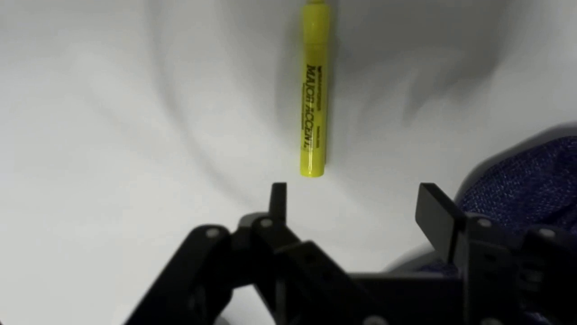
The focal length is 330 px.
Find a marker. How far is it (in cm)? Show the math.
Position in the image: (313, 99)
Opposite edges: (301, 88), (327, 88)
Apparent size = 327 − 301 = 26 px
True size ≈ 1.7 cm
Distance = focal length × true size / apparent size = 330 × 1.7 / 26 = 21.6 cm
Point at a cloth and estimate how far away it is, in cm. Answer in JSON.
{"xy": [527, 185], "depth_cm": 24.9}
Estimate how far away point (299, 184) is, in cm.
25.7
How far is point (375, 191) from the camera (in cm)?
26.0
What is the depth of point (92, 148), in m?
0.246
